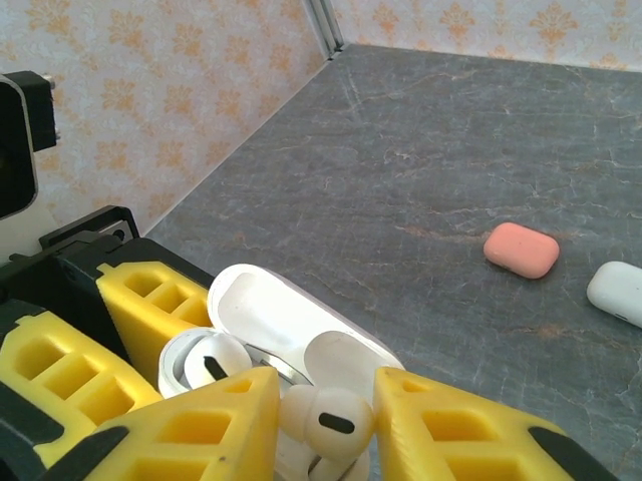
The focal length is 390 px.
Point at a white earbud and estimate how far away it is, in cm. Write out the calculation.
Pixel: (331, 420)
Endpoints: (286, 432), (372, 432)
Size in pixels = 372 − 286 = 86 px
Actual size ≈ 1.8 cm
Distance = focal length × actual size / size in pixels = 390 × 1.8 / 86 = 8.2 cm
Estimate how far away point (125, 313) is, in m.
0.123
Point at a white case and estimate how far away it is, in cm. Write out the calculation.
Pixel: (614, 291)
Endpoints: (614, 262), (614, 315)
Size in pixels = 315 − 262 = 53 px
Actual size ≈ 4.4 cm
Distance = focal length × actual size / size in pixels = 390 × 4.4 / 53 = 32.4 cm
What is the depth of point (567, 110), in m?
0.458
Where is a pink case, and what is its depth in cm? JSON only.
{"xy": [516, 248], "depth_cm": 35.7}
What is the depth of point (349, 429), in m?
0.080
